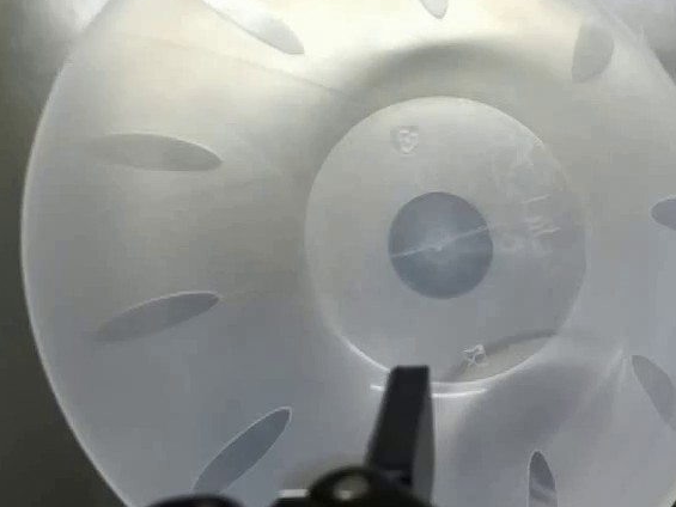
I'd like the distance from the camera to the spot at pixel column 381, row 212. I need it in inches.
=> 11.0 inches, roughly.
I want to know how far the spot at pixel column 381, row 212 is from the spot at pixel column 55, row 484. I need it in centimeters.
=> Roughly 16.1 centimeters in a straight line.
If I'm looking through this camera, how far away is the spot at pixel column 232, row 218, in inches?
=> Somewhere near 11.1 inches.
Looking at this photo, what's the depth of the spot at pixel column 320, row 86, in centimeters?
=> 26.9 centimeters from the camera.
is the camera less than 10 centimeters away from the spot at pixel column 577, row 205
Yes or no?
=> No.
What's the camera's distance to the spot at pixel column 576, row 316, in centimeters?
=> The spot at pixel column 576, row 316 sits about 25.7 centimeters away.
